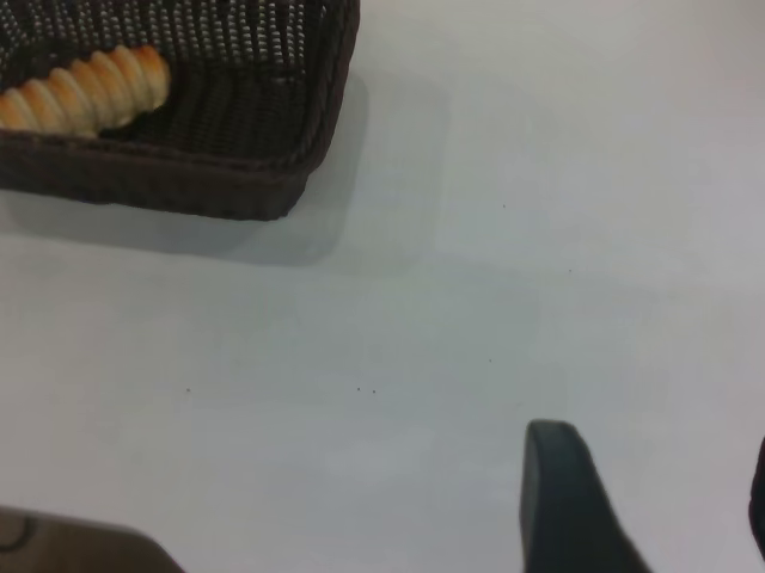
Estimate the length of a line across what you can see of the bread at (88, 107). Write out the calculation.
Real size ≈ 4.7 cm
Edges: (71, 64), (98, 131)
Size in the image = sqrt((98 - 71)^2 + (131 - 64)^2) = 72 px
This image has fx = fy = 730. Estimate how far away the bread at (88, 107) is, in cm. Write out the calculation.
Depth = focal length * real size / size in the image = 730 * 4.7 / 72 = 47.7 cm
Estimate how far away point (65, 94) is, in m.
0.482
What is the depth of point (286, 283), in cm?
49.8
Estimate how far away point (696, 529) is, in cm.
41.7
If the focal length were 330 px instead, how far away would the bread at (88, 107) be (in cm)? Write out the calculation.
Depth = focal length * real size / size in the image = 330 * 4.7 / 72 = 21.5 cm
